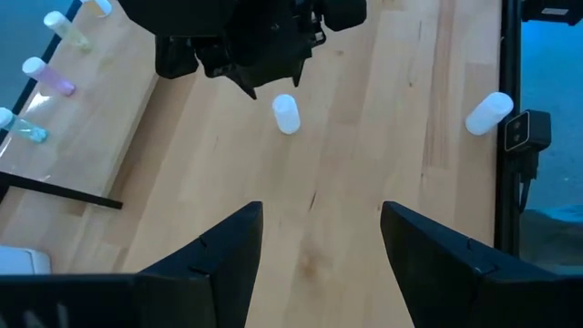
Prompt: Would choosing the white cap @ (33,66) be an error if the request was for whichever of the white cap @ (33,66) and the small bottle @ (284,105) is further left in the image?
A) yes
B) no
Response: B

Prompt: Looking at a transparency of this image from the side where it reads correctly, is the white cap @ (33,66) to the right or left?
A) left
B) right
Response: A

